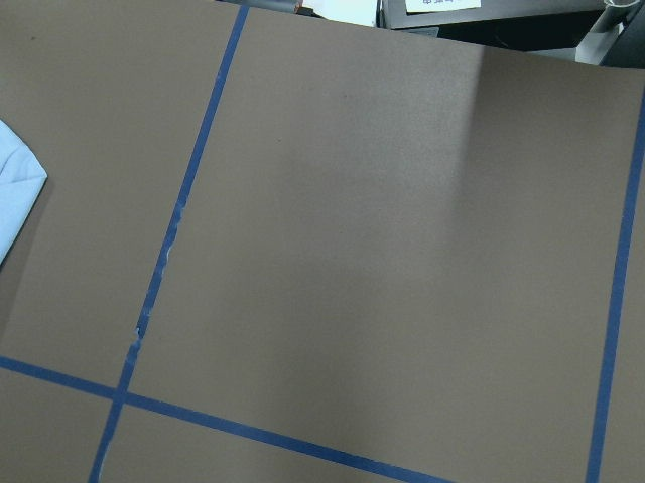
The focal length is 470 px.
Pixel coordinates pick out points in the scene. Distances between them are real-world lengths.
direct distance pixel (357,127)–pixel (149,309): 26 centimetres
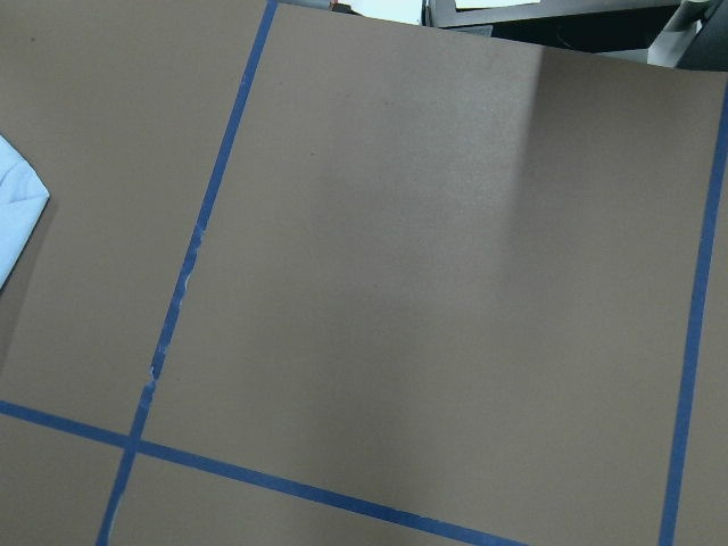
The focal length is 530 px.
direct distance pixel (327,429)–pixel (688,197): 34 centimetres
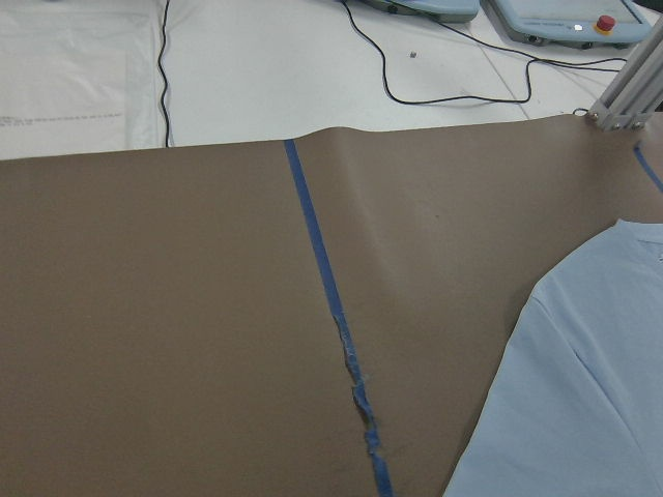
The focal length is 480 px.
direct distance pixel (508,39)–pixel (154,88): 61 centimetres
